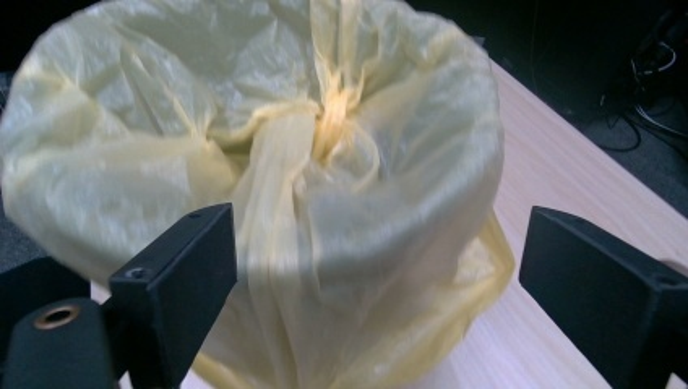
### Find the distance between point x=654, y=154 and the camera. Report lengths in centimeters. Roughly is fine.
I'd estimate 155 cm.

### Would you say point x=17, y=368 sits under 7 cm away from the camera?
yes

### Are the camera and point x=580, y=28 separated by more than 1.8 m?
no

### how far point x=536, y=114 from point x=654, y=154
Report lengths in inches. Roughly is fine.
Roughly 60 in.

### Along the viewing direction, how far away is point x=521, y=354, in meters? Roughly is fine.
Depth: 0.30 m.

